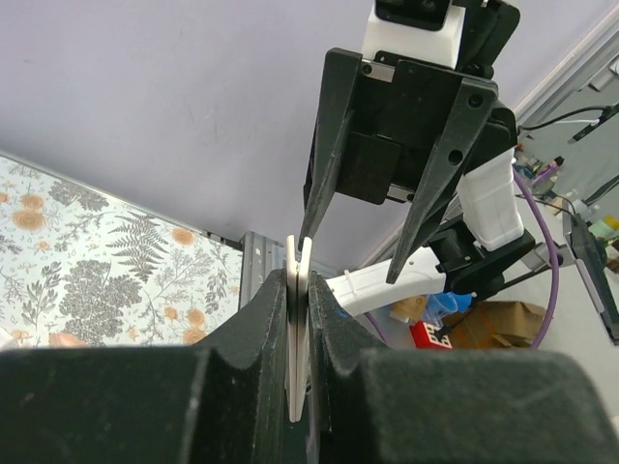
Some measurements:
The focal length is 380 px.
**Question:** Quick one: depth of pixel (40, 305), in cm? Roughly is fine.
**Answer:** 48 cm

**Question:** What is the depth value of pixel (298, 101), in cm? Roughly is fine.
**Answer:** 63 cm

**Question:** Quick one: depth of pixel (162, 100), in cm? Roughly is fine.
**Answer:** 62 cm

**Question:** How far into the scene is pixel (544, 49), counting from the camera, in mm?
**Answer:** 603 mm

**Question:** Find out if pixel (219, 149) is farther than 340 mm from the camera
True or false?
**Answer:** True

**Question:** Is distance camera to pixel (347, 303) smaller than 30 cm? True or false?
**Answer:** False

